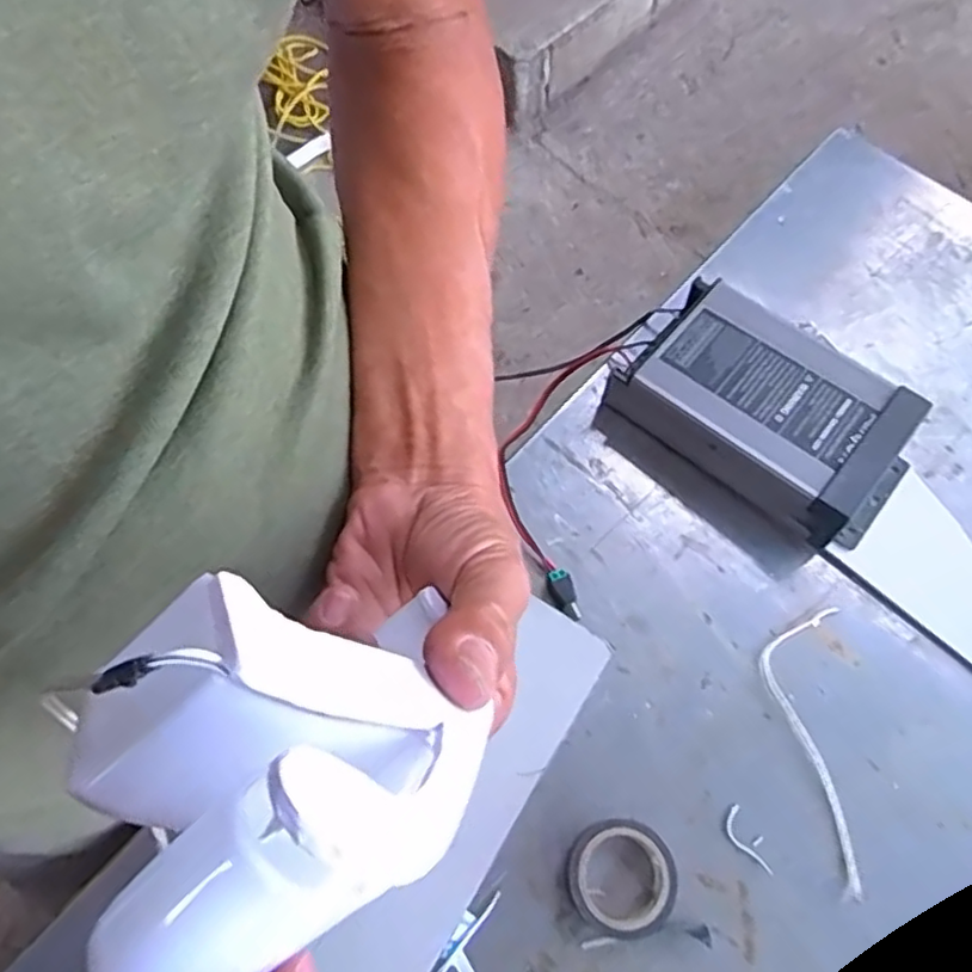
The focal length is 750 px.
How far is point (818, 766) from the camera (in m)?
0.44
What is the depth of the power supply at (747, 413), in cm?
50.9
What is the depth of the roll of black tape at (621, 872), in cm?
40.5
